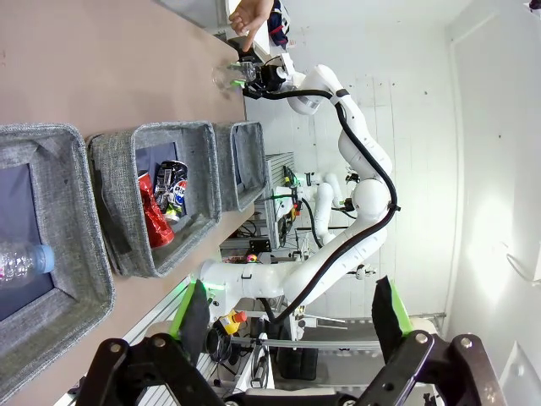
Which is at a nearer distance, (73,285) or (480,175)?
(73,285)

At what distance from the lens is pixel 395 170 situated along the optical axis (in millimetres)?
3376

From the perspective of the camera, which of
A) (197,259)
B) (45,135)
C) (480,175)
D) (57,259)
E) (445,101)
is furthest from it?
(445,101)

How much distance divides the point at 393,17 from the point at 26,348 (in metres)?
3.762

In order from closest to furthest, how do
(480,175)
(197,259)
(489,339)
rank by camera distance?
(197,259) → (489,339) → (480,175)

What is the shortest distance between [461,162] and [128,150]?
365.8 cm

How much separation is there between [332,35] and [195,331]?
374.9cm

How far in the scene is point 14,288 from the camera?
245 millimetres

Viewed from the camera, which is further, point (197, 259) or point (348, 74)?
point (348, 74)

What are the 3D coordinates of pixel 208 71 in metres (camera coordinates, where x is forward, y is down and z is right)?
(0.771, -0.374, -0.182)

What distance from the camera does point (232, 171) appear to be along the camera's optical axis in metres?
0.717

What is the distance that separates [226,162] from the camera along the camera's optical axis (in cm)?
71.4

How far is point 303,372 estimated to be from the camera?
2.846 m

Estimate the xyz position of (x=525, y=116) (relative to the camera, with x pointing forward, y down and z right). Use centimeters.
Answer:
(164.4, -67.9, 185.1)

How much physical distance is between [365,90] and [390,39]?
0.719 m

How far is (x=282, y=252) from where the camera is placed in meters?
2.297

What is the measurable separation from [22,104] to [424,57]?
12.339ft

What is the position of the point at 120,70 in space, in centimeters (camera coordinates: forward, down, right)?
(43.5, -23.1, -25.9)

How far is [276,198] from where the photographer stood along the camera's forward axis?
2027 mm

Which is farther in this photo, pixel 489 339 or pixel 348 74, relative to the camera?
pixel 348 74

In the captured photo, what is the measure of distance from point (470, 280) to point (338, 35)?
317.8 centimetres

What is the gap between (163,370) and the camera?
8.6 cm

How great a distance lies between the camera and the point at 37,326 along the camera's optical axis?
0.263m
